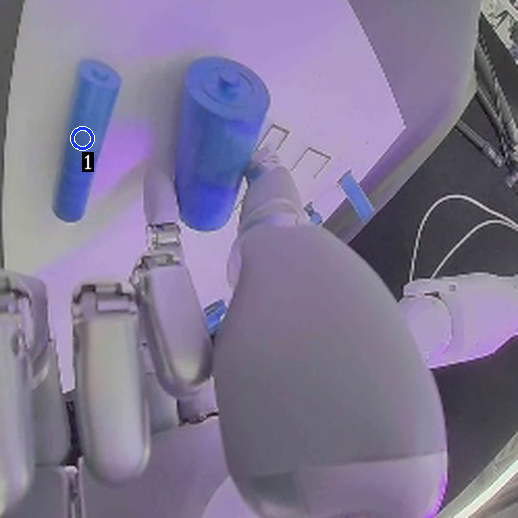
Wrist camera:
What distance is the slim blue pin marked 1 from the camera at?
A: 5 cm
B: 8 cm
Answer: B
